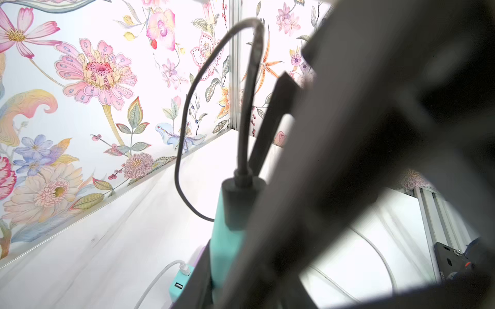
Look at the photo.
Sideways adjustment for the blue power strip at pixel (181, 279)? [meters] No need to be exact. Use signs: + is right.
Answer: -0.10
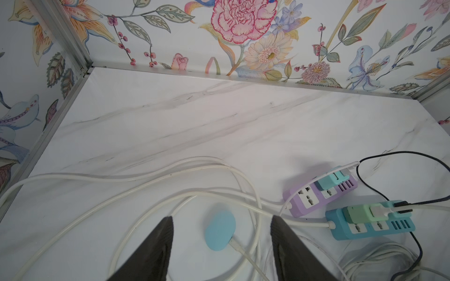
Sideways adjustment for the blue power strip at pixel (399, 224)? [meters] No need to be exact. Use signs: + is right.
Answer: 0.34
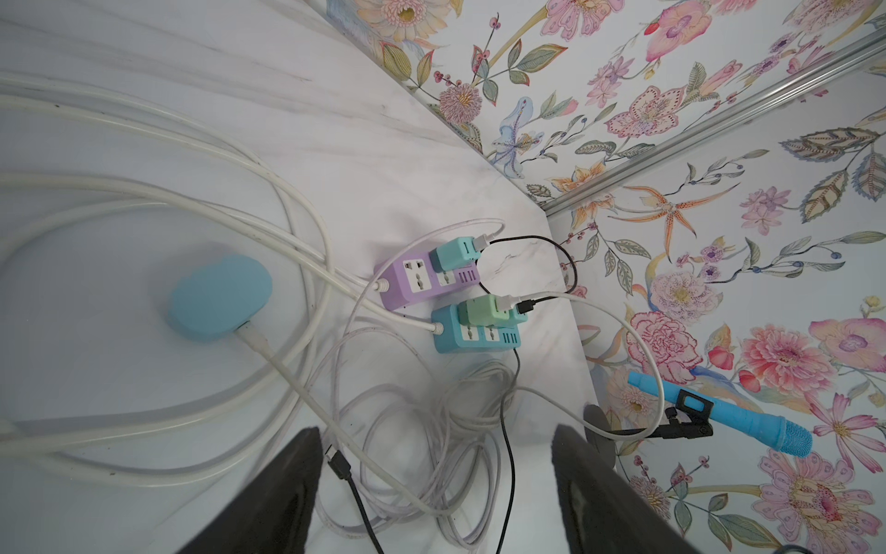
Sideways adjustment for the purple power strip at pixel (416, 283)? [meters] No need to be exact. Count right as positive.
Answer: -0.02
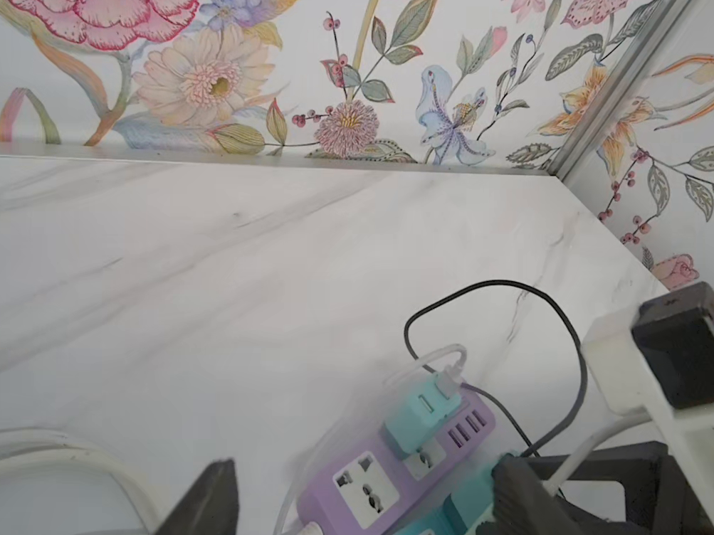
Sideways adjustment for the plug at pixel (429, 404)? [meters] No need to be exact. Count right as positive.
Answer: 0.04
